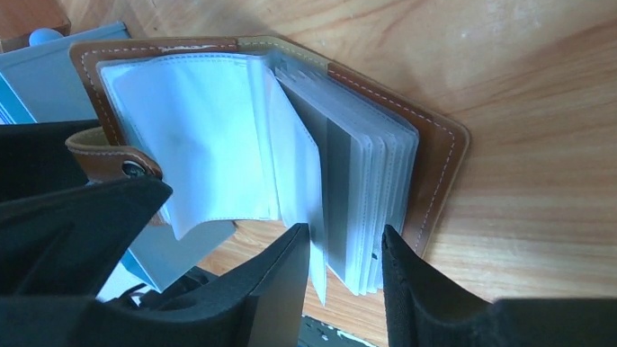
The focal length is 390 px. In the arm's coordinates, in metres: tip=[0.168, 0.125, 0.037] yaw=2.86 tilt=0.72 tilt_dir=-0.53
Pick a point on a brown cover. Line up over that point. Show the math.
Brown cover: at (438, 155)
Spot straight below the gripper: (342, 231)
Offset right in the image: about 0.024 m
Offset up in the image: about 0.034 m
Image right, in the arm's axes = (cos(yaw), sin(yaw)) = (cos(2.86), sin(2.86)) = (-0.961, 0.278)
Image up, in the arm's axes = (-sin(yaw), cos(yaw)) = (-0.278, -0.961)
Move = offset right * image right + offset up * image up = 0.024 * (-0.961, 0.278) + 0.034 * (-0.278, -0.961) = (-0.033, -0.026) m
Target = tip + move = (0.168, 0.125) + (-0.033, -0.026) = (0.135, 0.099) m
Distance to move = sqrt((-0.033)^2 + (-0.026)^2) = 0.042 m
Lined up already (within 0.02 m)? 0.042 >= 0.02, so no
